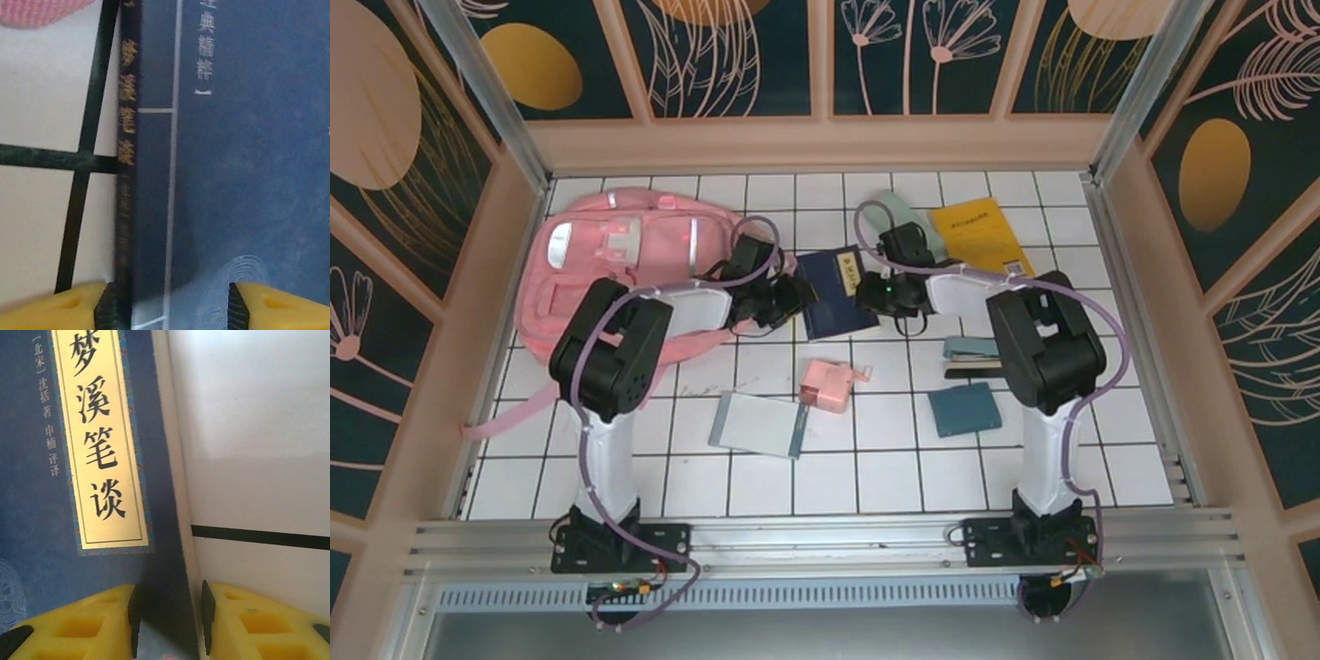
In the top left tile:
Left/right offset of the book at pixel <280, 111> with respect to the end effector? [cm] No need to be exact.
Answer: Best guess: 3 centimetres right.
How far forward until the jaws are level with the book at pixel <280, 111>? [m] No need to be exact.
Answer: 0.03 metres or so.
